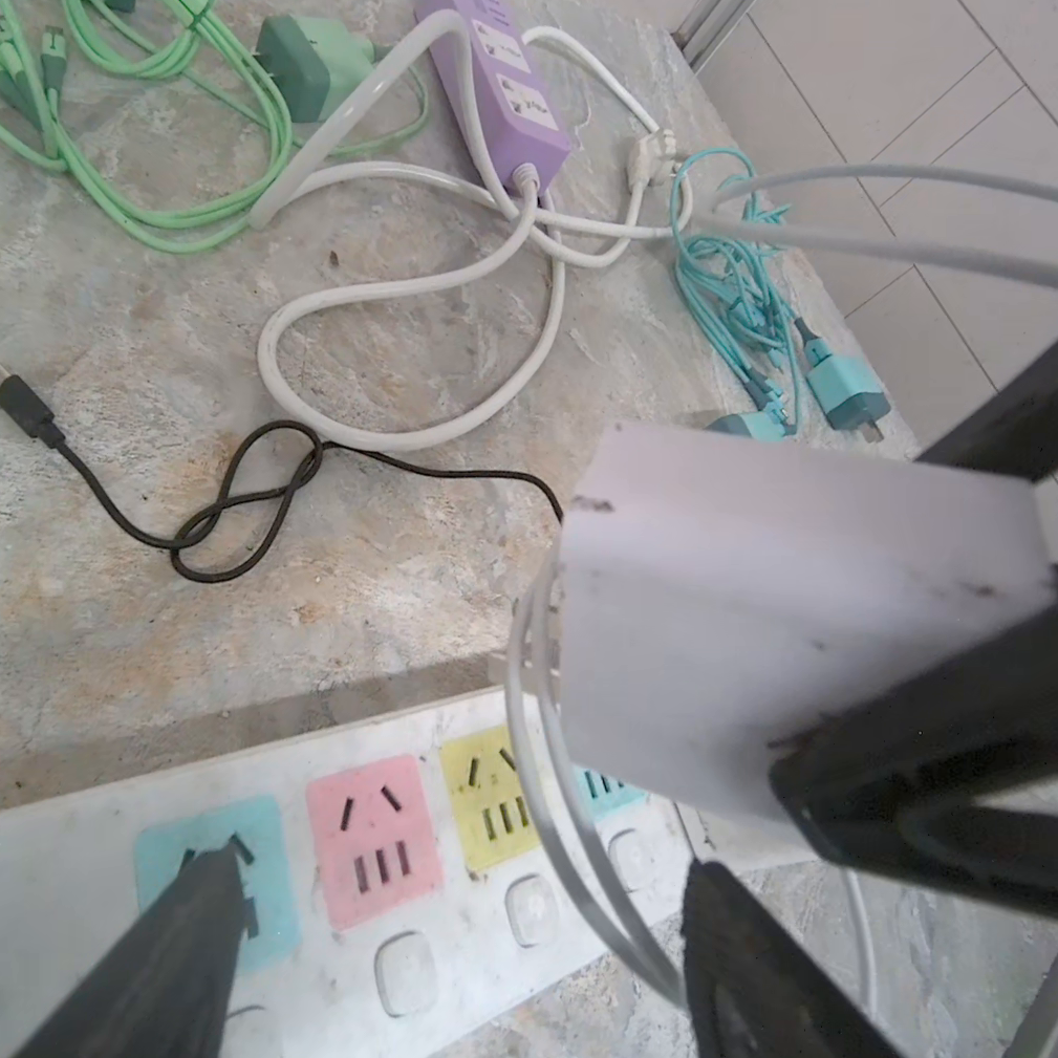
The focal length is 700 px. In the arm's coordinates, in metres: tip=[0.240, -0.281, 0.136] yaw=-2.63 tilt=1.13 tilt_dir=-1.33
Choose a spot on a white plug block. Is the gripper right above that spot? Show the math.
White plug block: pixel (773, 597)
Where the gripper would land: (215, 948)
Offset right in the picture ≈ 0.015 m
Offset up in the picture ≈ 0.023 m
Picture right, in the arm's axes = (cos(yaw), sin(yaw)) = (cos(-2.63), sin(-2.63)) = (-0.872, -0.490)
Picture up, in the arm's axes = (-sin(yaw), cos(yaw)) = (0.490, -0.872)
Move = offset right × picture right + offset up × picture up = 0.015 × (-0.872, -0.490) + 0.023 × (0.490, -0.872) = (-0.002, -0.027) m
Target = tip + move = (0.240, -0.281) + (-0.002, -0.027) = (0.238, -0.308) m
Length of the move = √((-0.002)² + (-0.027)²) = 0.027 m
Lined up (within 0.02 m)? 0.027 ≥ 0.02, so no
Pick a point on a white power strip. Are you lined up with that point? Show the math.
White power strip: pixel (9, 901)
Where the gripper would land: (215, 948)
Offset right in the picture ≈ -0.051 m
Offset up in the picture ≈ 0.006 m
Picture right, in the arm's axes = (cos(yaw), sin(yaw)) = (cos(-2.63), sin(-2.63)) = (-0.872, -0.490)
Picture up, in the arm's axes = (-sin(yaw), cos(yaw)) = (0.490, -0.872)
Move = offset right × picture right + offset up × picture up = -0.051 × (-0.872, -0.490) + 0.006 × (0.490, -0.872) = (0.047, 0.020) m
Target = tip + move = (0.240, -0.281) + (0.047, 0.020) = (0.287, -0.261) m
Length of the move = √(0.047² + 0.020²) = 0.051 m
Lined up (within 0.02 m)? 0.051 ≥ 0.02, so no
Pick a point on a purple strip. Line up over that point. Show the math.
Purple strip: pixel (495, 64)
Where the gripper would land: (215, 948)
Offset right in the picture ≈ 0.072 m
Offset up in the picture ≈ 0.399 m
Picture right, in the arm's axes = (cos(yaw), sin(yaw)) = (cos(-2.63), sin(-2.63)) = (-0.872, -0.490)
Picture up, in the arm's axes = (-sin(yaw), cos(yaw)) = (0.490, -0.872)
Move = offset right × picture right + offset up × picture up = 0.072 × (-0.872, -0.490) + 0.399 × (0.490, -0.872) = (0.133, -0.383) m
Target = tip + move = (0.240, -0.281) + (0.133, -0.383) = (0.373, -0.664) m
Length of the move = √(0.133² + (-0.383)²) = 0.405 m
Lined up to begin with (within 0.02 m)? 0.405 ≥ 0.02, so no
